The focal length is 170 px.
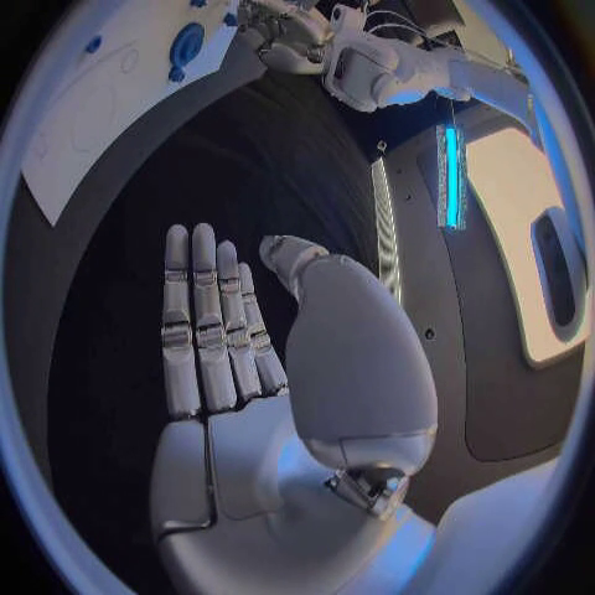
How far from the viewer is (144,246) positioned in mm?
213

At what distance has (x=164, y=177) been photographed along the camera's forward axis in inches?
9.44

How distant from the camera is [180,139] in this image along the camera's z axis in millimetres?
261
